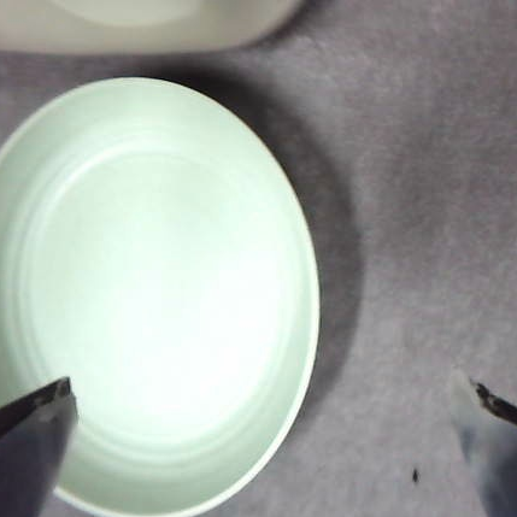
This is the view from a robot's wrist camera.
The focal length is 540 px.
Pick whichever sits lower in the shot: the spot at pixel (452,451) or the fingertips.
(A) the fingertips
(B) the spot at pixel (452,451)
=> (B)
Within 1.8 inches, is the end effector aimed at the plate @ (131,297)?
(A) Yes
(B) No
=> (B)
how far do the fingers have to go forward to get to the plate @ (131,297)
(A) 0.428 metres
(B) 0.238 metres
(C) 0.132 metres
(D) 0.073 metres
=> (C)
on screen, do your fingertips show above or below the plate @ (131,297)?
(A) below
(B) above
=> (A)
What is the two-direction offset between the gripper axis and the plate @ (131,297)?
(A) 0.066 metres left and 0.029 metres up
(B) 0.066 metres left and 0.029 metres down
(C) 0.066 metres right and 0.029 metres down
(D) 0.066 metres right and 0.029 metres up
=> (B)
